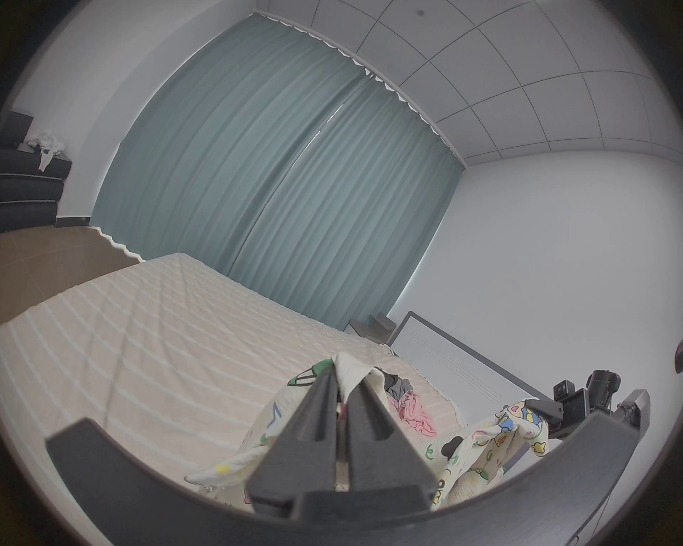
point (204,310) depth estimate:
0.69 m
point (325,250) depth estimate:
1.67 m
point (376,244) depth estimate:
1.83 m
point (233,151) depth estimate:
1.22 m
